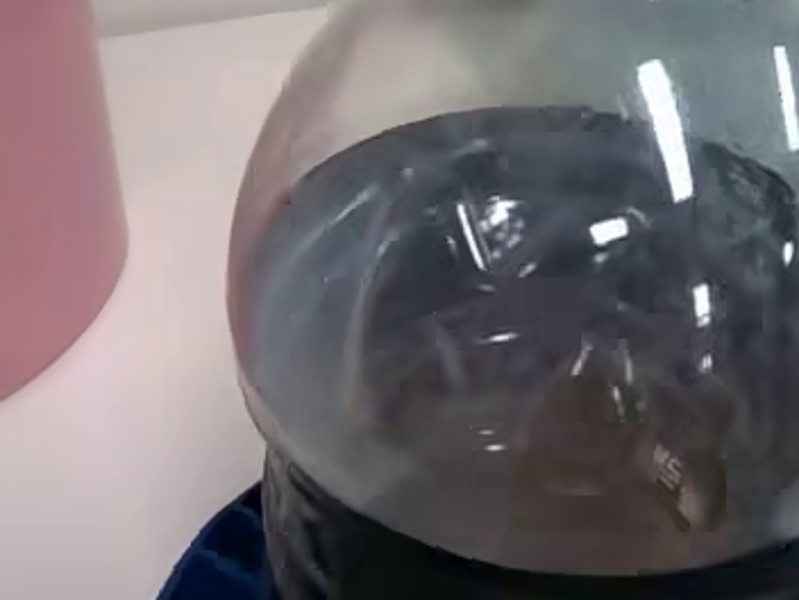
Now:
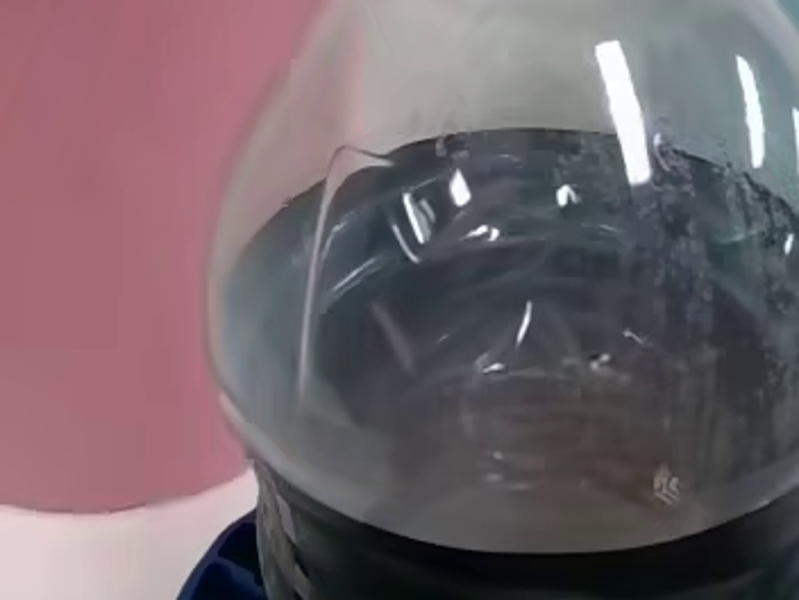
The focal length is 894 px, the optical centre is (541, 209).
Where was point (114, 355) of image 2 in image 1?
out of view
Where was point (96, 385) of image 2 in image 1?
out of view
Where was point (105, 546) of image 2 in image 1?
out of view
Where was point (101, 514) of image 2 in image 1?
out of view
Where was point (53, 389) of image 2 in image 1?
out of view
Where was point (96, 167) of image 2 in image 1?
out of view
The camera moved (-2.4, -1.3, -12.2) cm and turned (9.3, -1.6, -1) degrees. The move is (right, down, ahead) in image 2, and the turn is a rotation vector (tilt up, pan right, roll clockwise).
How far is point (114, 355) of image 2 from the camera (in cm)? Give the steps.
Match in image 1: out of view, so can't triangulate
Estimated depth ≈ 26.9 cm
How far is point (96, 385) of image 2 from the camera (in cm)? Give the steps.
Match in image 1: out of view, so can't triangulate
Estimated depth ≈ 27.2 cm
